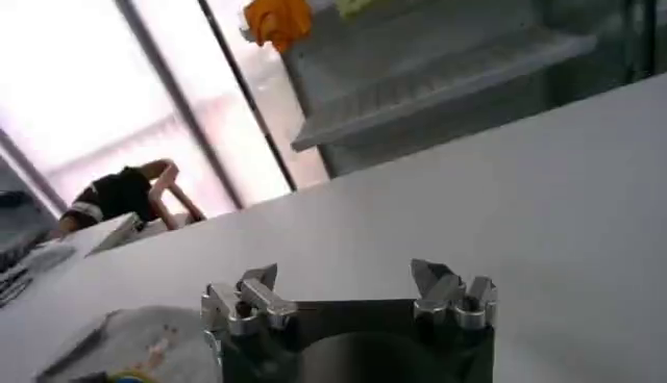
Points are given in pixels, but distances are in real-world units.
Question: how far apart the point at 626,100 and the point at 548,169
Roughly is fine. Use a full sentence.
Answer: A string stretched from the point at 626,100 to the point at 548,169 would measure 18 centimetres.

Question: Tell me how far into the scene the point at 270,65 sits, measured from the camera. Roughly is fine. Use a full sentence.
Answer: Seen from the camera, the point at 270,65 lies at a depth of 161 centimetres.

Question: Out of the point at 208,224 and the point at 359,166, which one is the farther away? Use a full sentence.
Answer: In this photo, of the point at 208,224 and the point at 359,166, the more distant one is the point at 359,166.

Question: i need the depth for the point at 626,100
Roughly is fine. Tell me briefly.
Answer: The depth of the point at 626,100 is 44 centimetres.

